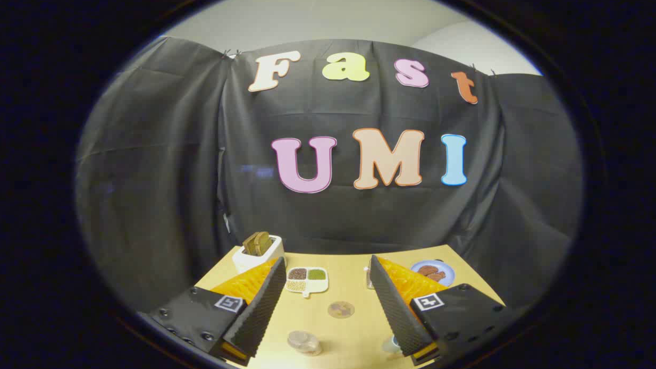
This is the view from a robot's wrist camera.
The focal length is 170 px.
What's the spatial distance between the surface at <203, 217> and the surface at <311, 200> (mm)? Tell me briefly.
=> 570mm or so.
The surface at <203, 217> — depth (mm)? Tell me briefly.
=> About 700mm from the camera.
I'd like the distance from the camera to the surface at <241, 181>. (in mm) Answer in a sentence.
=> Its depth is about 830mm.
